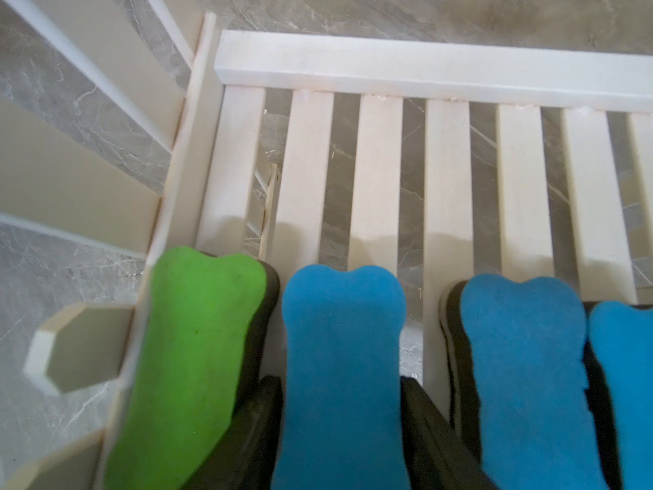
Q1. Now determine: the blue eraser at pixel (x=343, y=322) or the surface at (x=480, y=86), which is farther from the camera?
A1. The surface at (x=480, y=86)

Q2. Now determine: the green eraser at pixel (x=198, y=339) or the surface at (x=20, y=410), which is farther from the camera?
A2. The surface at (x=20, y=410)

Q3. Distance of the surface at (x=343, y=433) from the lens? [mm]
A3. About 82 millimeters

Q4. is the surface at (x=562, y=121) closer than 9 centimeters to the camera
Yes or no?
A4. No

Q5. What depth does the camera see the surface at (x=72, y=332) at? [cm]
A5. About 7.4 centimeters

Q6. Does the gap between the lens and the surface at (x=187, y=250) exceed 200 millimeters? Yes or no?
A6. No

